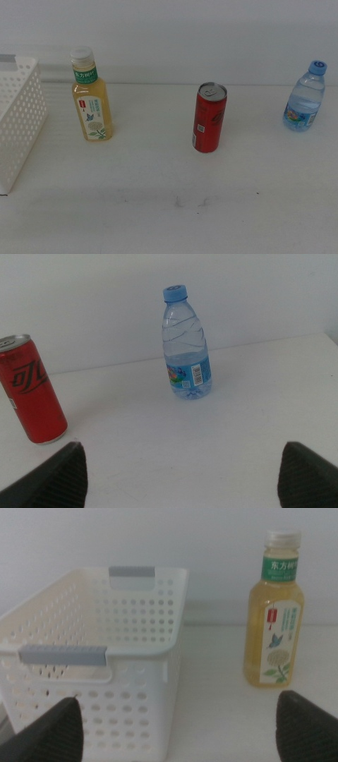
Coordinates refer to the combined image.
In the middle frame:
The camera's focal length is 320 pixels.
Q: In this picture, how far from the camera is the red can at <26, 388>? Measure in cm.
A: approx. 40.6 cm
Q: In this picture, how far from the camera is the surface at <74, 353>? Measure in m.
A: approx. 0.656 m
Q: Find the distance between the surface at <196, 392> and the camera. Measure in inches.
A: approx. 19.0 in
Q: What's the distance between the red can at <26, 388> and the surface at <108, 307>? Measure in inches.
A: approx. 10.2 in
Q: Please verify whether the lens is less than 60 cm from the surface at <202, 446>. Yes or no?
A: yes
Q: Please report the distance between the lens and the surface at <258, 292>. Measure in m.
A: approx. 0.583 m
